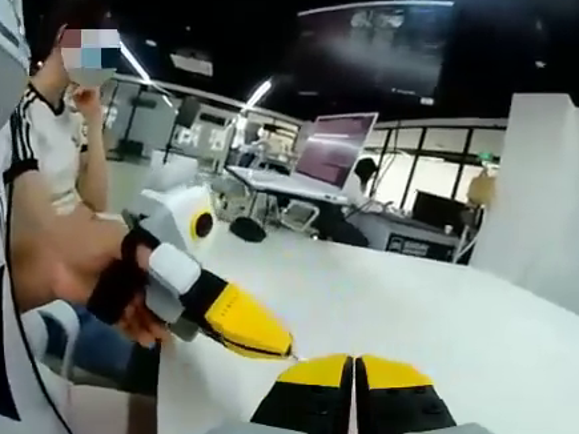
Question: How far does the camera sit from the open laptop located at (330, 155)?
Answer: 806 millimetres

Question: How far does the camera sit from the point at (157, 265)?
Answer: 154 millimetres

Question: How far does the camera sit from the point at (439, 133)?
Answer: 3864 millimetres

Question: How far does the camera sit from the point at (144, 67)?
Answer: 4629 millimetres

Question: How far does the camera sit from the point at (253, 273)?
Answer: 430 millimetres

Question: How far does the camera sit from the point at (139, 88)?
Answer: 4808 millimetres

